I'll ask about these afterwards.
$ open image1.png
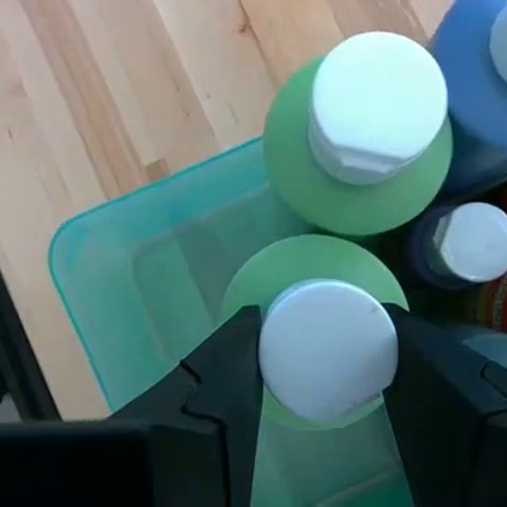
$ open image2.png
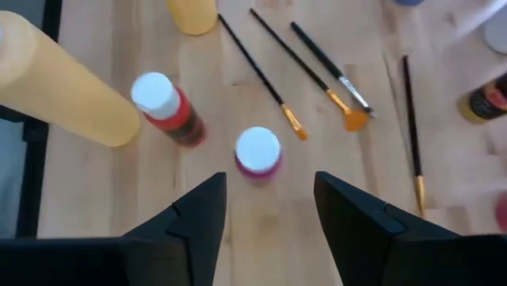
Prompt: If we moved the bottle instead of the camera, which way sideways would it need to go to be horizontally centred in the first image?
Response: left

